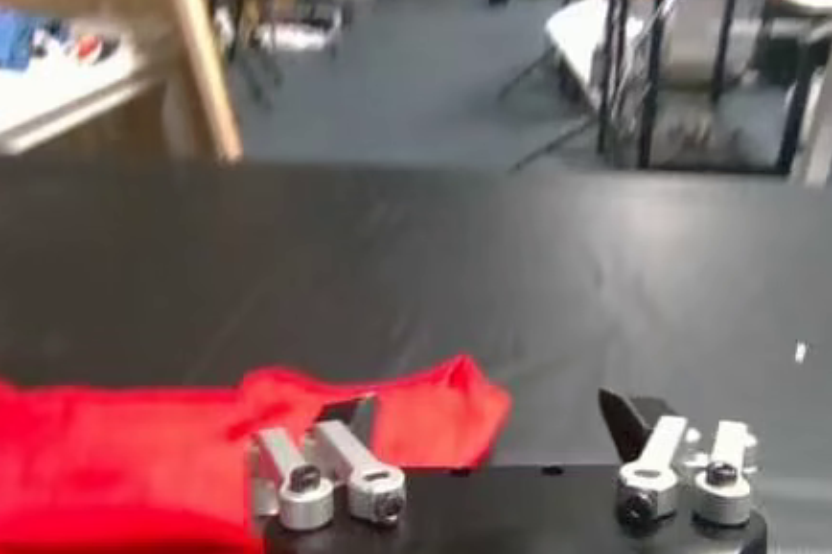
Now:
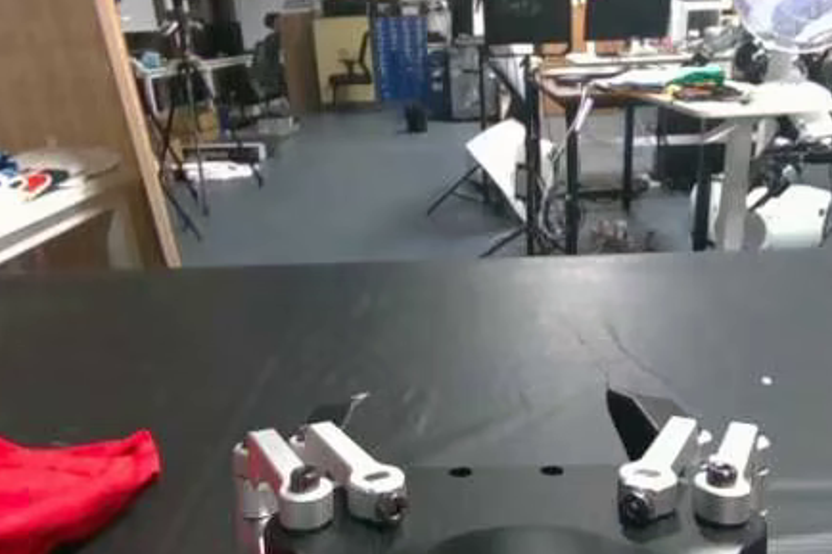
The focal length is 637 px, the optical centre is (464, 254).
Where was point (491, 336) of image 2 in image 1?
[507, 266]
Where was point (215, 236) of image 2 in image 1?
[283, 110]
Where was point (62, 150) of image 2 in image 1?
[114, 17]
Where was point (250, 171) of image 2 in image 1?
[324, 40]
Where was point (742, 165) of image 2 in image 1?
out of view
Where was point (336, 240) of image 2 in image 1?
[404, 118]
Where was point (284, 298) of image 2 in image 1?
[301, 200]
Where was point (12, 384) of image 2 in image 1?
[24, 275]
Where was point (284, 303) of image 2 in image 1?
[300, 207]
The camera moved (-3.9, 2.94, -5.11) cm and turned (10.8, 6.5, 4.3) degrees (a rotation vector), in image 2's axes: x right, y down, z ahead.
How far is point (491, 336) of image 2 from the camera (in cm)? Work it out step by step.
In image 1: (507, 266)
Lens distortion: small
Corrected for the turn = (507, 266) rotated by (-10.8, -6.5, -4.3) degrees = (440, 387)
Disparity in x = 440 − 491 = -51 px
Pixels from centre = 440 − 464 = -24 px
Depth = (focal length × move right − pixels from centre × move ahead) ÷ disparity = (637 × (-3.9) − (-24) × (-5.11)) ÷ (-51) = (-2484.3 − 122.64) ÷ (-51) = -2606.94 ÷ (-51) = 51.1 cm
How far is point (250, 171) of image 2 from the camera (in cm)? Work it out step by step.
In image 1: (324, 40)
Lens distortion: small
Corrected for the turn = (324, 40) rotated by (-10.8, -6.5, -4.3) degrees = (242, 176)
Disparity in x = 242 − 250 = -8 px, too small to triangulate
Depth ≈ 452.7 cm
